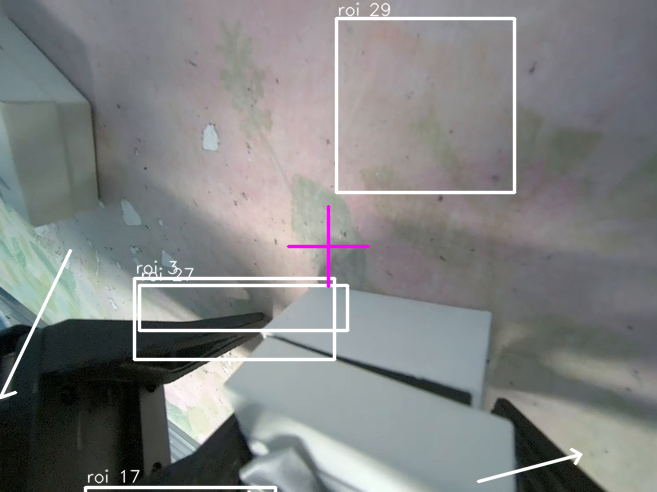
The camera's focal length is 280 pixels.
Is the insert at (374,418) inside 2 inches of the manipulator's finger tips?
yes
